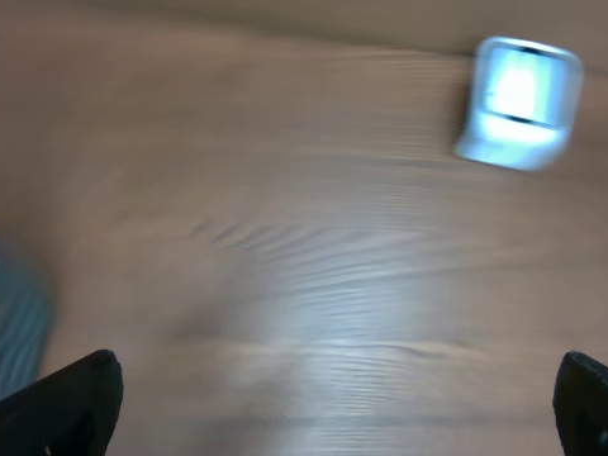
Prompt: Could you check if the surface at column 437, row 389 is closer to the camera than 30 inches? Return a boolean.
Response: true

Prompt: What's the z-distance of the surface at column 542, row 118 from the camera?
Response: about 17.5 inches

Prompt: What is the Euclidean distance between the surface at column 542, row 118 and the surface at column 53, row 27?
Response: about 22.6 inches

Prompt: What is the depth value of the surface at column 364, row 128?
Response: about 19.5 inches

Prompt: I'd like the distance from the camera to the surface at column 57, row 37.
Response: about 19.6 inches

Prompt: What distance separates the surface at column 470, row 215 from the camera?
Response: about 18.6 inches

